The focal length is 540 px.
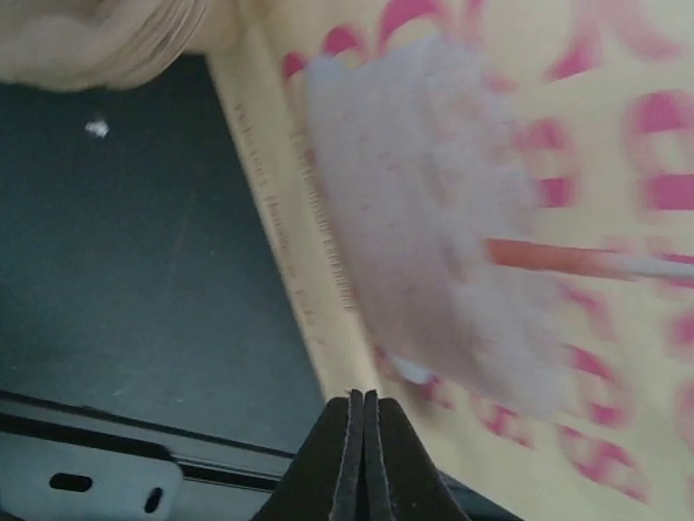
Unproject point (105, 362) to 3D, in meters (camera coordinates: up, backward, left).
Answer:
(-0.043, -0.230, 0.101)

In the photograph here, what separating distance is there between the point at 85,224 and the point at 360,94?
0.435 ft

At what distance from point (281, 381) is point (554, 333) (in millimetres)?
172

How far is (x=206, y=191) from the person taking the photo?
24.7 cm

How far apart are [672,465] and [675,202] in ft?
0.20

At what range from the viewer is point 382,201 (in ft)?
0.56

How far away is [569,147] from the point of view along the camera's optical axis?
0.11 m

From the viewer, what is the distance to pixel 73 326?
0.22 meters

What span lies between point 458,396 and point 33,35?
176mm

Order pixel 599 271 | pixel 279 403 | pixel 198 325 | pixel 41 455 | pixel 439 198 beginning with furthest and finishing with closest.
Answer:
1. pixel 279 403
2. pixel 198 325
3. pixel 41 455
4. pixel 439 198
5. pixel 599 271

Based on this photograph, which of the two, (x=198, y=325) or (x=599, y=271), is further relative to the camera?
(x=198, y=325)

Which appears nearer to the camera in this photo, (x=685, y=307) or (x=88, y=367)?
(x=685, y=307)

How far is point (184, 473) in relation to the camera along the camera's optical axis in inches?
9.89

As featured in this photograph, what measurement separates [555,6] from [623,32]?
0.01 metres

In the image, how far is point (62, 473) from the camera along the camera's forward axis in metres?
0.22

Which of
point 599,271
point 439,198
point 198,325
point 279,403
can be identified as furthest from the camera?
point 279,403

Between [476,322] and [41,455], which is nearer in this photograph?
[476,322]

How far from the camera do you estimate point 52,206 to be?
21.4 cm

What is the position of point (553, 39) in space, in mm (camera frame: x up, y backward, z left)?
(42, -100, -39)

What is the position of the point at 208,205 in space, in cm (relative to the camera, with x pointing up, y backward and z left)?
(2.5, -24.8, 6.3)

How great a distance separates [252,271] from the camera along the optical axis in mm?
262

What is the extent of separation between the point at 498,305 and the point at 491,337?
0.01m

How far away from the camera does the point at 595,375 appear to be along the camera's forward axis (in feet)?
0.41
